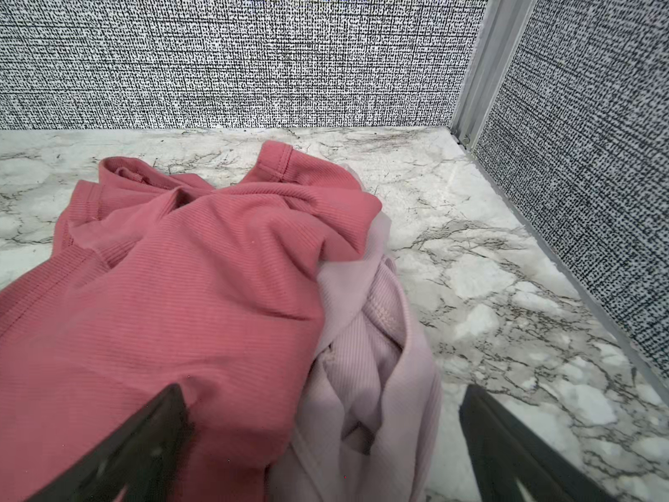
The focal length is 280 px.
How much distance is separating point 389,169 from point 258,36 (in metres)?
0.237

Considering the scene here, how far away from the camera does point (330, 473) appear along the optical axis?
0.361ft

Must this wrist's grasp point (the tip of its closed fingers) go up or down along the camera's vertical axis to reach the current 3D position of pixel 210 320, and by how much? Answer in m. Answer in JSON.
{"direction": "up", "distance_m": 0.022}

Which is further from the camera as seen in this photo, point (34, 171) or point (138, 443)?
point (34, 171)

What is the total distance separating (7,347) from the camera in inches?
5.18

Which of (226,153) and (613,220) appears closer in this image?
(613,220)

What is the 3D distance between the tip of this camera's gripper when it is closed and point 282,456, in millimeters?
32

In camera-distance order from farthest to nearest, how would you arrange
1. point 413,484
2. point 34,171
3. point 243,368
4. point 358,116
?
point 358,116
point 34,171
point 413,484
point 243,368

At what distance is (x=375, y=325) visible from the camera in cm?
17.2

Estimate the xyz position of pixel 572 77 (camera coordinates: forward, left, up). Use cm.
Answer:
(29.5, -24.7, 16.9)

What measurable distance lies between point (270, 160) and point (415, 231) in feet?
0.493

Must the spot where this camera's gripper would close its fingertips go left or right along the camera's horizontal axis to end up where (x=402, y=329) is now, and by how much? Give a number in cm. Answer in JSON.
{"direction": "right", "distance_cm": 4.2}

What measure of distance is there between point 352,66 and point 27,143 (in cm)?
42.8

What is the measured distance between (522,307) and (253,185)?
215 mm

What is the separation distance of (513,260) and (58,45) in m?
0.568

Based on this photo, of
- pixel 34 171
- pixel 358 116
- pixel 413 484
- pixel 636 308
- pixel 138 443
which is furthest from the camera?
pixel 358 116

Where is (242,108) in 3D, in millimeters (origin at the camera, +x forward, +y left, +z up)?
(406, 137, 198)

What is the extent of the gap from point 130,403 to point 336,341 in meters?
0.087

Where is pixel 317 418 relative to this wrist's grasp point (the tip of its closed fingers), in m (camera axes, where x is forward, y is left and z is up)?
(0.018, 0.003, -0.015)

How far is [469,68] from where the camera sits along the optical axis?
0.407 metres

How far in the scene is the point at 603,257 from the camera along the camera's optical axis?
281 mm

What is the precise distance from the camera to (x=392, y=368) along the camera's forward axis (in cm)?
14.8

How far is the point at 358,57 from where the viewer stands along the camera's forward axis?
1.256ft

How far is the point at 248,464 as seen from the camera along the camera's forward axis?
9.2 centimetres

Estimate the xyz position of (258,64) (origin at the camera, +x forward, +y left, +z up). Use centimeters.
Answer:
(37.4, 10.5, 24.0)

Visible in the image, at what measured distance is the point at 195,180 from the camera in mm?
272

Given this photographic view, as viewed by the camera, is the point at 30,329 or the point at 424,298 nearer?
the point at 30,329
